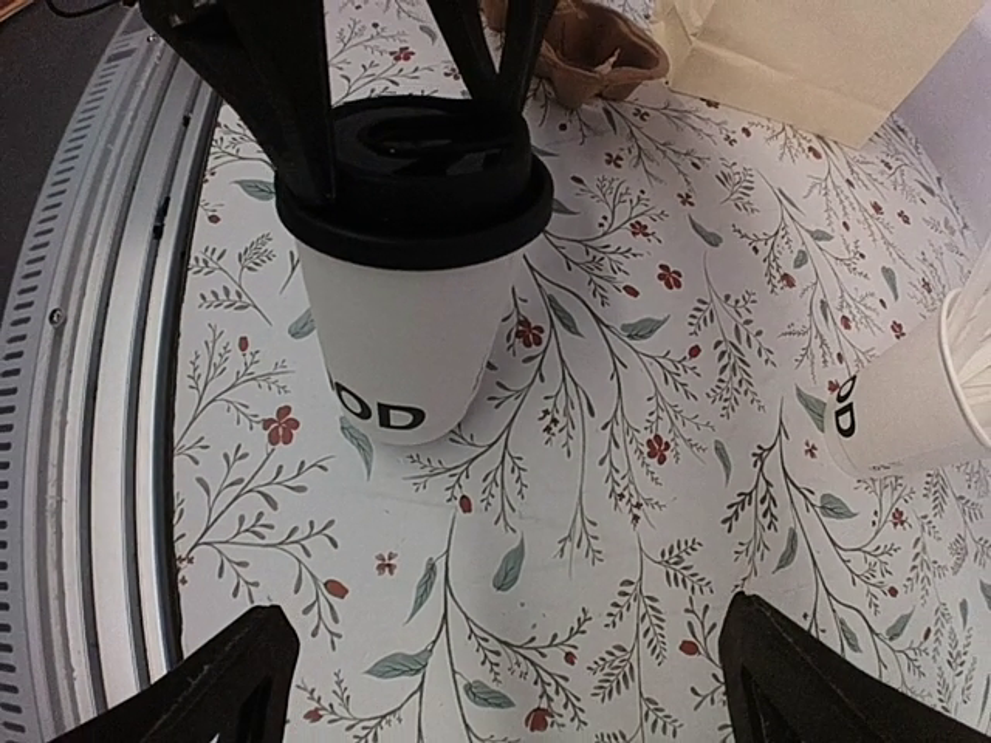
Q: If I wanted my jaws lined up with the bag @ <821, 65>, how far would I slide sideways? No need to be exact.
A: Right by 26 centimetres
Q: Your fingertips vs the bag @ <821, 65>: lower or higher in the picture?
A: Lower
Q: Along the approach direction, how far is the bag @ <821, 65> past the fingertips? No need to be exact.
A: 33 centimetres
